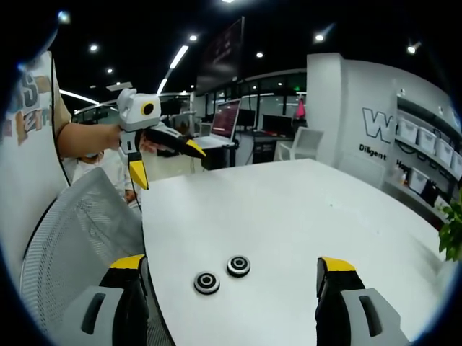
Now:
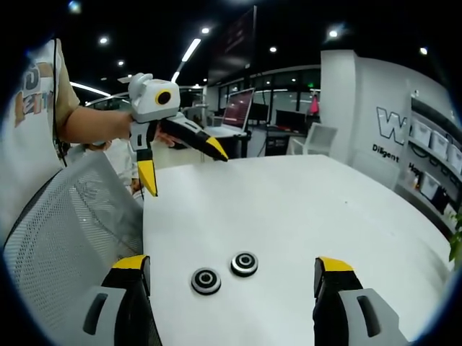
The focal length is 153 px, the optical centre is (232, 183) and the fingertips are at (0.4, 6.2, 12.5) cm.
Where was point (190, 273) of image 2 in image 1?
[192, 276]
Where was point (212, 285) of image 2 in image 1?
[212, 285]
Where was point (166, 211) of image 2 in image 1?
[162, 221]
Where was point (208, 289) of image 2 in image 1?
[209, 289]
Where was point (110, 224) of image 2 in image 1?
[107, 234]
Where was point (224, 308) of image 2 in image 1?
[224, 307]
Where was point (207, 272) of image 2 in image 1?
[207, 274]
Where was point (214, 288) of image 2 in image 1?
[214, 288]
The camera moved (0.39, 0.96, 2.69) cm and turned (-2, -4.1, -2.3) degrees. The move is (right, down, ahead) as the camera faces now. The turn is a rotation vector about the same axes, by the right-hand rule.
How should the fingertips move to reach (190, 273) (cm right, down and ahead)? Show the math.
In image 1: (192, 276)
Lens distortion: too large to triangulate
Depth by eye: about 20.4 cm
Right of the camera: about -6.6 cm
Down from the camera: about 14.3 cm
From the fingertips = (right, down, depth) - fingertips = (-6.6, 14.3, 20.4) - (0.4, 6.2, 12.5) = (-7.0, 8.1, 7.9) cm
Between the fingers? no
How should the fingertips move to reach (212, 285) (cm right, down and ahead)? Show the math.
In image 1: (212, 285)
Lens distortion: too large to triangulate
Depth by eye: about 17.5 cm
Right of the camera: about -2.8 cm
Down from the camera: about 14.1 cm
From the fingertips = (right, down, depth) - fingertips = (-2.8, 14.1, 17.5) - (0.4, 6.2, 12.5) = (-3.2, 7.9, 5.0) cm
Between the fingers? no
